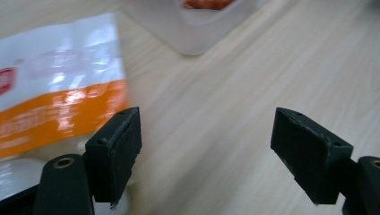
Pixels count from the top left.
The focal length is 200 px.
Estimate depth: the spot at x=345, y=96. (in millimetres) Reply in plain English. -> The distance from the camera to the spot at x=345, y=96 is 194mm.
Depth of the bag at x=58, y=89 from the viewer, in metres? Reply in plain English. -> In camera coordinates, the bag at x=58, y=89 has a depth of 0.143m.
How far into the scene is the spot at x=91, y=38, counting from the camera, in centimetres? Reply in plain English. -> The camera is separated from the spot at x=91, y=38 by 15.7cm.
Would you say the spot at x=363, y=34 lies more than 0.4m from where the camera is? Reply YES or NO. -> NO
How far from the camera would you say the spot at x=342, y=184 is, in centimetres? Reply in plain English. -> The spot at x=342, y=184 appears at a camera distance of 6.8cm.
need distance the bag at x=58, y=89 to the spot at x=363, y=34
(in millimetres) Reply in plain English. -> As the crow flies, the bag at x=58, y=89 to the spot at x=363, y=34 is 329mm.
